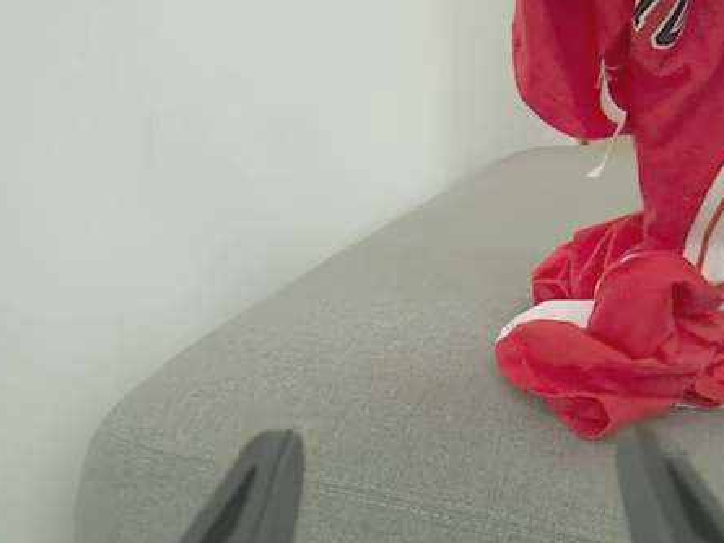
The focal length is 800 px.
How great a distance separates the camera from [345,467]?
468 mm

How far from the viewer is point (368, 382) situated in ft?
1.718

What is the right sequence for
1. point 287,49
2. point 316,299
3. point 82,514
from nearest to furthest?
point 82,514, point 316,299, point 287,49

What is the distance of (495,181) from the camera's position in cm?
104.2

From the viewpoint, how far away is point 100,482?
21.36 inches

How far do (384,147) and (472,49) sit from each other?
29.8cm

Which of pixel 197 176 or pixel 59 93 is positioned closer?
pixel 59 93

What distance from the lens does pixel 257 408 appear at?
1.704 feet

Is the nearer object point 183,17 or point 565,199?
point 183,17

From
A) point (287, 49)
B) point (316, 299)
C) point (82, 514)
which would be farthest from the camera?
point (287, 49)

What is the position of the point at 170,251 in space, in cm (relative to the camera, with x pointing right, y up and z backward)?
(-16.1, 1.6, -71.6)

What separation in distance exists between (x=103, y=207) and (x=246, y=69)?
7.98 inches

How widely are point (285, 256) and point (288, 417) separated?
0.370 meters

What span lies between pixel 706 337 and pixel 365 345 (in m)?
0.239

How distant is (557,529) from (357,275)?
35.0 cm

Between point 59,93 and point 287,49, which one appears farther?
point 287,49

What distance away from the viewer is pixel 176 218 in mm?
719

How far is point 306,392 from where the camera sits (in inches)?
20.68

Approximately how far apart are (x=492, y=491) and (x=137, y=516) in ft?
0.760

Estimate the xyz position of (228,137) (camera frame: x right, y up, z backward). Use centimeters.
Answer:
(-11.8, 11.9, -75.9)

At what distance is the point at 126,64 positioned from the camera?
650 millimetres

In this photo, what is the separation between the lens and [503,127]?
1.378m

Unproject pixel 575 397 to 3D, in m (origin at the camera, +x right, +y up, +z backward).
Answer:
(0.119, -0.071, -0.439)
